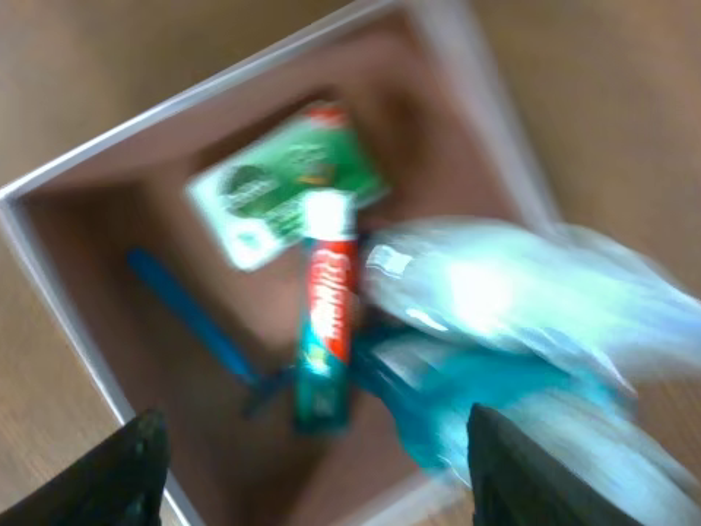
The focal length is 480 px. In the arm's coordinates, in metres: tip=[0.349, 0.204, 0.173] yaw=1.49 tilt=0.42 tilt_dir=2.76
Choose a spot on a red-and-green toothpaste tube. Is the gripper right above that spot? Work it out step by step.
Red-and-green toothpaste tube: pixel (322, 386)
Where the gripper would land: (267, 311)
Error right in the image ≈ 0.030 m
Error up in the image ≈ -0.040 m
Image right, in the arm's axes = (cos(yaw), sin(yaw)) = (cos(1.49), sin(1.49)) = (0.081, 0.997)
Image up, in the arm's axes = (-sin(yaw), cos(yaw)) = (-0.997, 0.081)
Move = error right × image right + error up × image up = 0.030 × (0.081, 0.997) + (-0.040) × (-0.997, 0.081) = (0.042, 0.027) m
Target = tip + move = (0.349, 0.204) + (0.042, 0.027) = (0.391, 0.231) m
Length of the move = √(0.042² + 0.027²) = 0.050 m
Lined up (within 0.02 m)? 0.050 ≥ 0.02, so no
